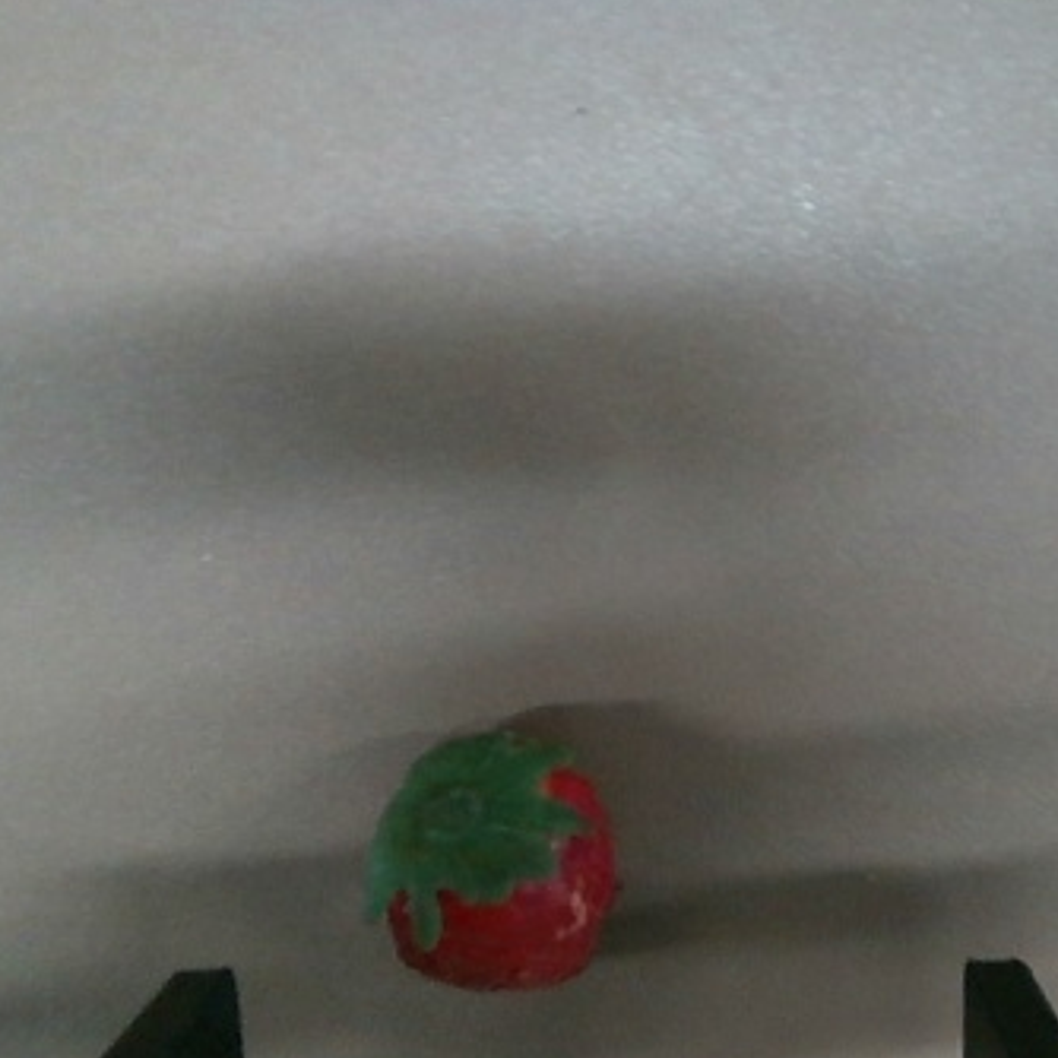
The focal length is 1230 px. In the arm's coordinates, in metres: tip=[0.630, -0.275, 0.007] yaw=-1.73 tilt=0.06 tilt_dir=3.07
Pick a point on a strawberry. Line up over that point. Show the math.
Strawberry: at (492, 853)
Spot straight below the gripper: (609, 941)
Error right in the picture ≈ -0.013 m
Error up in the picture ≈ 0.022 m
Picture right, in the arm's axes = (cos(yaw), sin(yaw)) = (cos(-1.73), sin(-1.73)) = (-0.159, -0.987)
Picture up, in the arm's axes = (-sin(yaw), cos(yaw)) = (0.987, -0.159)
Move = error right × picture right + error up × picture up = -0.013 × (-0.159, -0.987) + 0.022 × (0.987, -0.159) = (0.024, 0.009) m
Goal = tip + move = (0.630, -0.275) + (0.024, 0.009) = (0.654, -0.266) m
Distance to move = √(0.024² + 0.009²) = 0.026 m
Already lined up (within 0.02 m)? 0.026 ≥ 0.02, so no
